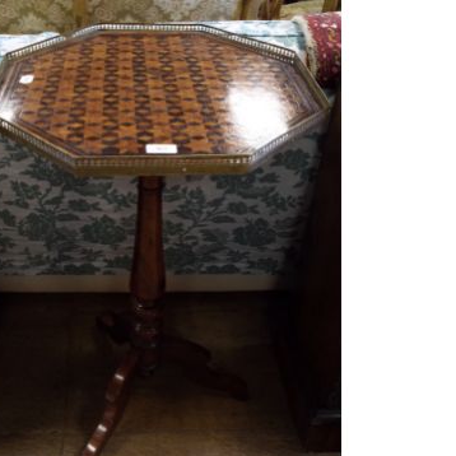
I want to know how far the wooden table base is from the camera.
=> About 5.7 feet from the camera.
